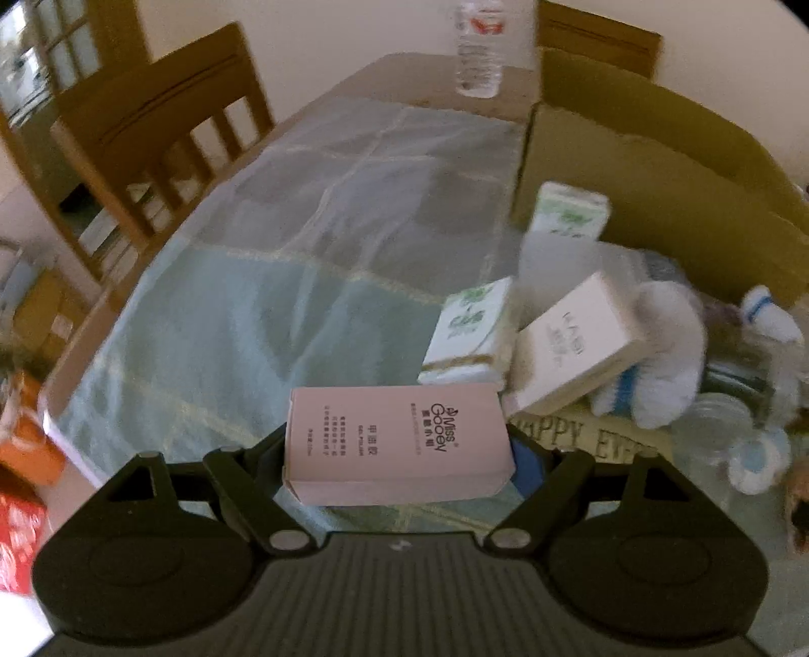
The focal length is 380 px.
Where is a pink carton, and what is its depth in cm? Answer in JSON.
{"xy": [405, 443], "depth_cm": 12.1}
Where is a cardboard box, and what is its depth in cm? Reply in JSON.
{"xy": [591, 336], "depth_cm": 14.7}
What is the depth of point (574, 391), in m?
0.162
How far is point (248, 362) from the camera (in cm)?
21.2
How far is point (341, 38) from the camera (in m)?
0.962
